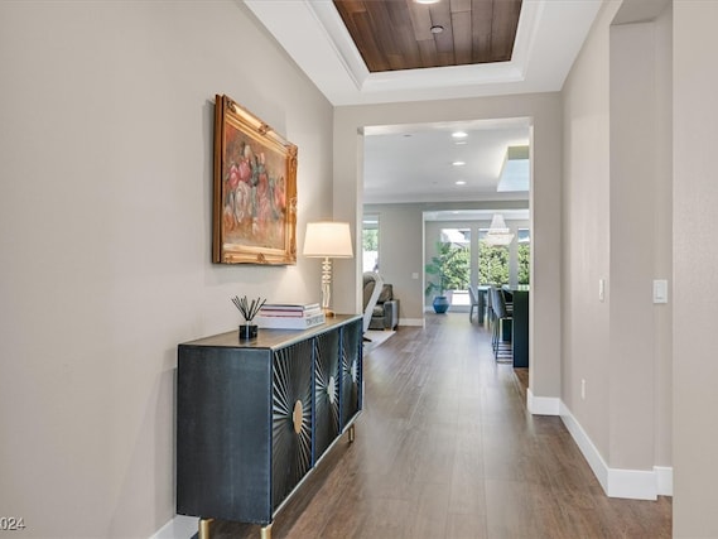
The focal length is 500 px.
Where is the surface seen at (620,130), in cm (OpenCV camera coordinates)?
(133, -71, 255)

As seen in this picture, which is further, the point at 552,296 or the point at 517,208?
the point at 517,208

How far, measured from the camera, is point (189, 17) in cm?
216

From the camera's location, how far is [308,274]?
3729 mm

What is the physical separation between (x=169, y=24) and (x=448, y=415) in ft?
10.6

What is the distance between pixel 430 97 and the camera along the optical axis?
4.18 metres

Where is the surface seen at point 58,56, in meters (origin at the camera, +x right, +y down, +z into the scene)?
(-0.88, -0.62, 1.46)

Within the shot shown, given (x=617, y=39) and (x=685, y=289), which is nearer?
(x=685, y=289)

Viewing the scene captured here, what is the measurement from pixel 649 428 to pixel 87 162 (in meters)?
2.79

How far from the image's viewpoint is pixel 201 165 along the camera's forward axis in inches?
87.5

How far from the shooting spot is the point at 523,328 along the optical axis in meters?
5.93

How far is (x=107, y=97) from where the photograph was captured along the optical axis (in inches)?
65.0

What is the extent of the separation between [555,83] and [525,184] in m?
4.94

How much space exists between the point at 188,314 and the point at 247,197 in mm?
737

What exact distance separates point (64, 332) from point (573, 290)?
313 centimetres

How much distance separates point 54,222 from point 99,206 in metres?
0.19

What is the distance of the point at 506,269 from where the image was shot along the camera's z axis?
13272 mm

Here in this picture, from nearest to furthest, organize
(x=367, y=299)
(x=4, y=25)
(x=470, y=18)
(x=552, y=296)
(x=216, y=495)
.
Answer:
1. (x=4, y=25)
2. (x=216, y=495)
3. (x=470, y=18)
4. (x=552, y=296)
5. (x=367, y=299)

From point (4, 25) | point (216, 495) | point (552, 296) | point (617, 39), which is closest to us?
point (4, 25)

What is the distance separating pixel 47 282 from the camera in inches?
55.6

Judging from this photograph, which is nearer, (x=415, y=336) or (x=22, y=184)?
(x=22, y=184)

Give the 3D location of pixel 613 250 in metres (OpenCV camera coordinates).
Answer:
(1.31, -0.10, 2.56)

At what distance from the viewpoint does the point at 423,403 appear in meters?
4.32
